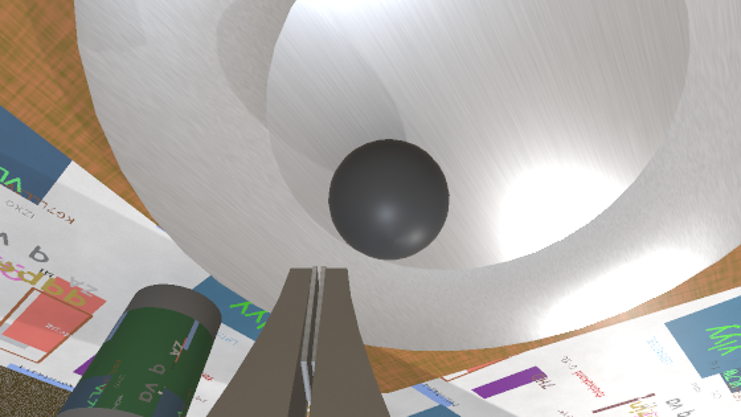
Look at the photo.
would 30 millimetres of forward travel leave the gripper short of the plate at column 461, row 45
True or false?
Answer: True.
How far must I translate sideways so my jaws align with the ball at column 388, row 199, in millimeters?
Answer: 21 millimetres to the right.
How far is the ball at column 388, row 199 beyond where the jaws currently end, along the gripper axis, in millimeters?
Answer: 15 millimetres.
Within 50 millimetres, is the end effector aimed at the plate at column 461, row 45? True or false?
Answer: False.
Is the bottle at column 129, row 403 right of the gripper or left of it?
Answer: Left.
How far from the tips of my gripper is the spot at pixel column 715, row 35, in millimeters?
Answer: 147 millimetres.
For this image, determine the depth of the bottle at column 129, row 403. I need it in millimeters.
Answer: 152 millimetres.
